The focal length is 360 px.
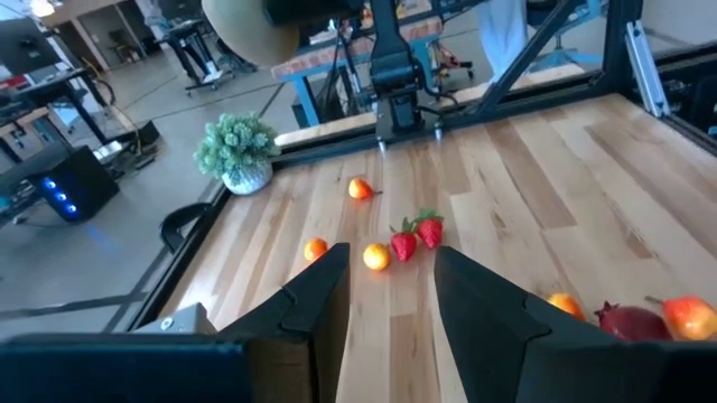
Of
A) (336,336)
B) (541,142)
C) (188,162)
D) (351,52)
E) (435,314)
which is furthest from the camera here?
(188,162)

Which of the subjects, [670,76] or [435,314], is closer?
[435,314]

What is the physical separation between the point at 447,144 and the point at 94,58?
571.9 centimetres

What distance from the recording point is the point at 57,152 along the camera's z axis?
121.83 inches

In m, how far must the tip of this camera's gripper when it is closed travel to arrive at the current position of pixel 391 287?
0.318

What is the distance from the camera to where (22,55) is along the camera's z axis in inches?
126.41

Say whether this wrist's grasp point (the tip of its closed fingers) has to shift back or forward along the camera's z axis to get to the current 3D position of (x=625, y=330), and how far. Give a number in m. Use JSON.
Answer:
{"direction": "forward", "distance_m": 0.158}

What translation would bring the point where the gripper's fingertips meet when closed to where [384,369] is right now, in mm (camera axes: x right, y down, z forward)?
(12, 136, 227)

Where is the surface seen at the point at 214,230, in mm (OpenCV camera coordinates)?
(-256, 46, 635)

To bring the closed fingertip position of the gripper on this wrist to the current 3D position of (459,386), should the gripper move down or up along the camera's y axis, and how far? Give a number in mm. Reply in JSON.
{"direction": "down", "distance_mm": 136}

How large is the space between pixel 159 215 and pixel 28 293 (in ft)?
3.013

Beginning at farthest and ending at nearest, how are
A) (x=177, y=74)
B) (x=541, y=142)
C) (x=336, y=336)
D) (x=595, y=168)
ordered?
1. (x=177, y=74)
2. (x=541, y=142)
3. (x=595, y=168)
4. (x=336, y=336)

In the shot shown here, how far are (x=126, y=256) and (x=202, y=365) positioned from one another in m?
2.875

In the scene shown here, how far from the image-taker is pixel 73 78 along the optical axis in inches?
144.88

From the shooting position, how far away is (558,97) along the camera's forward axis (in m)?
0.631

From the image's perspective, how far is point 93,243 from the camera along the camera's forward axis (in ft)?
8.917

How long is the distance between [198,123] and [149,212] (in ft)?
6.320

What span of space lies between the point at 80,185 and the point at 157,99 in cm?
268.1

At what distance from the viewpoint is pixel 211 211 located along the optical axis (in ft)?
2.141

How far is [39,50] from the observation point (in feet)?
10.959

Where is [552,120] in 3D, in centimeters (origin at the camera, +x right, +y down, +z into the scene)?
(32.4, -14.1, 60.7)

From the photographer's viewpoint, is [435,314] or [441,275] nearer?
[441,275]

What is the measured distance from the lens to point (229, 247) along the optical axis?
1.891 ft

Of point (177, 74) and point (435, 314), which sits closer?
point (435, 314)

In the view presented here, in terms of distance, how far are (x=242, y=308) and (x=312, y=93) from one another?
1491 mm

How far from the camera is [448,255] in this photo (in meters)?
0.097

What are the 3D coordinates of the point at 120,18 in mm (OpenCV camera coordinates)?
(-3317, -2564, 4945)
